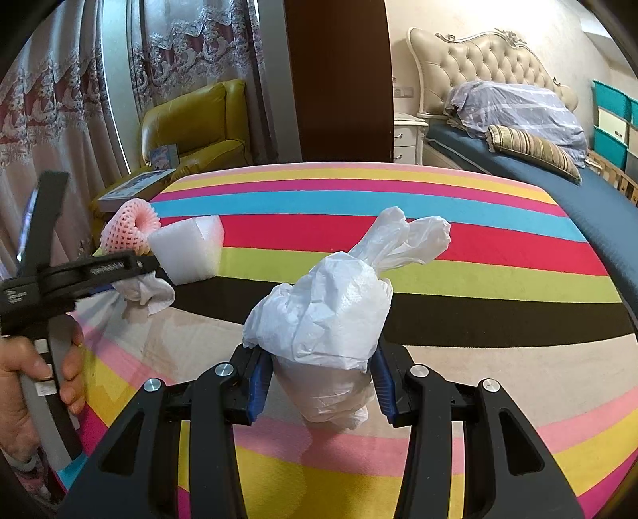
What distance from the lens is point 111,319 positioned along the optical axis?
7.83 inches

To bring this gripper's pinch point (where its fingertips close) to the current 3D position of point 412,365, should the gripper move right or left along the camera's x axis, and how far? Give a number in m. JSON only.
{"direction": "right", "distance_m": 0.033}

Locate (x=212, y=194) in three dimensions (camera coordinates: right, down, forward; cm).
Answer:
(-19.3, -12.6, 39.7)

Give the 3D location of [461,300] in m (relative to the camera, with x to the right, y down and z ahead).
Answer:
(0.112, 0.029, 0.174)

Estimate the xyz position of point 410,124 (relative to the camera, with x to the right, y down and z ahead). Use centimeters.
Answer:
(61.3, -96.1, 141.5)

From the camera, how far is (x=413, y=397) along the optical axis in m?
0.069

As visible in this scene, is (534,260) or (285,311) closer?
(285,311)

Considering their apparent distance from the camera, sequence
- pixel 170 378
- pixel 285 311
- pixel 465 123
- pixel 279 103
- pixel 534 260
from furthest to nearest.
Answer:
pixel 279 103 → pixel 465 123 → pixel 534 260 → pixel 170 378 → pixel 285 311

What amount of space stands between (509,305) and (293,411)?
184 millimetres

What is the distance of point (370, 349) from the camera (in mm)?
95

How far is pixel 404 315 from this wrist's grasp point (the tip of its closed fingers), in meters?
0.074

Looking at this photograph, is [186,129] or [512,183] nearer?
[512,183]

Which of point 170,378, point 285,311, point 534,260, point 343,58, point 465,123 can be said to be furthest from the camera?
point 465,123

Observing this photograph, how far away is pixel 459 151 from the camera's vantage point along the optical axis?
1.257 m

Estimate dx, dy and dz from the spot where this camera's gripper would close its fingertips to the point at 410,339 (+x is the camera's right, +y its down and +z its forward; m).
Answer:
(0.060, 0.015, 0.028)

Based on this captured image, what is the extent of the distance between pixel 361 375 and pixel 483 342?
11.1cm

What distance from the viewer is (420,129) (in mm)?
1447

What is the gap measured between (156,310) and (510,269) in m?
0.350

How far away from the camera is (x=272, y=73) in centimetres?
127.2

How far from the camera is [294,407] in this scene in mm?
132

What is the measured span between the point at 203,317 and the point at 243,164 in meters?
1.434

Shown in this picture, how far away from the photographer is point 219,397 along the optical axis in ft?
0.211

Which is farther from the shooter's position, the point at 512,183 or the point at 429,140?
the point at 429,140

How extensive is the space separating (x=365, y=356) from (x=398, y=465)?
3.03 inches

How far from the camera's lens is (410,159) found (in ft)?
5.239

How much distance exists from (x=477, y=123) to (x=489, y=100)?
0.668 ft

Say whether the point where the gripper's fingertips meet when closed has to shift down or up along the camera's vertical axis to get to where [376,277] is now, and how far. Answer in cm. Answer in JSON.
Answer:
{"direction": "up", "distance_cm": 3.1}
